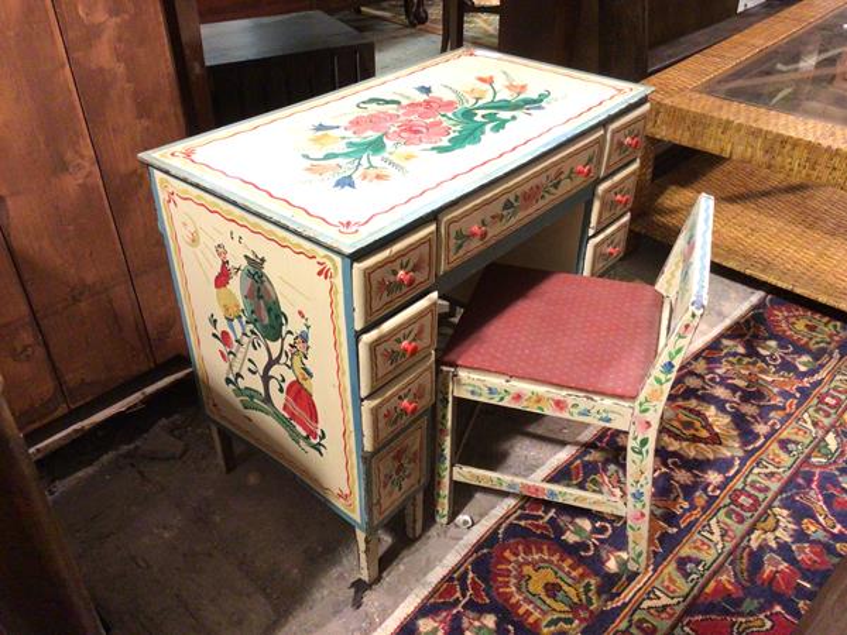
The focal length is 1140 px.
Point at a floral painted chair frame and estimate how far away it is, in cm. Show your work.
Location: (593, 407)
Edges: (443, 522), (712, 220)
Size in pixels = √((712 - 443)² + (522 - 220)²) = 404 px
Actual size ≈ 84.2 cm
Depth = focal length · actual size / size in pixels = 1140 · 84.2 / 404 = 237.6 cm
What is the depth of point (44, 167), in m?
2.393
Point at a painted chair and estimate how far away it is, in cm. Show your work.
Location: (576, 367)
Edges: (438, 497), (712, 215)
Size in pixels = √((712 - 438)² + (497 - 215)²) = 393 px
Actual size ≈ 83.8 cm
Depth = focal length · actual size / size in pixels = 1140 · 83.8 / 393 = 243.1 cm
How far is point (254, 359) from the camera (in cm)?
236.9
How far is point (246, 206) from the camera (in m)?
2.112
